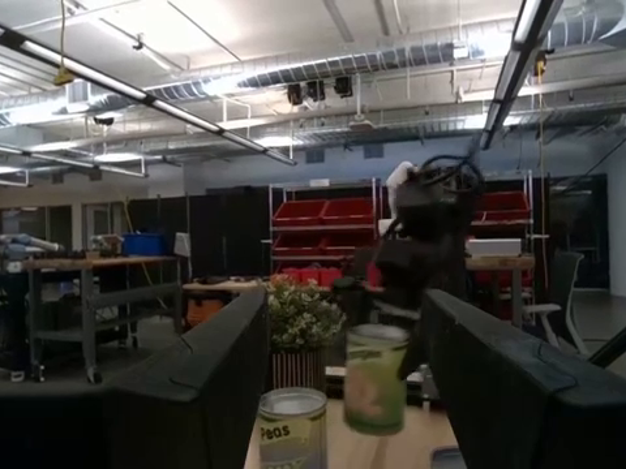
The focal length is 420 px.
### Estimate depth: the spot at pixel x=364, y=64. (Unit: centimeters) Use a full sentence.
From the viewpoint of this photo, the spot at pixel x=364, y=64 is 340.2cm away.

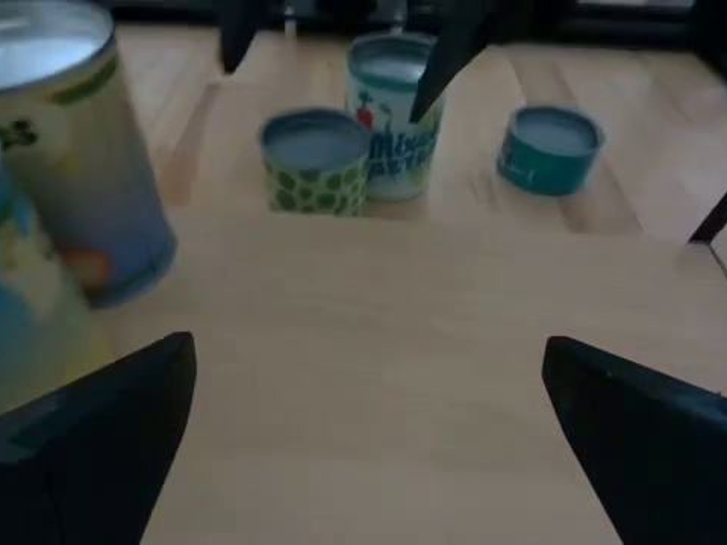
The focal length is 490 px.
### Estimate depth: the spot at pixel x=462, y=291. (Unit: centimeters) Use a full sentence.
From the viewpoint of this photo, the spot at pixel x=462, y=291 is 22.3cm away.

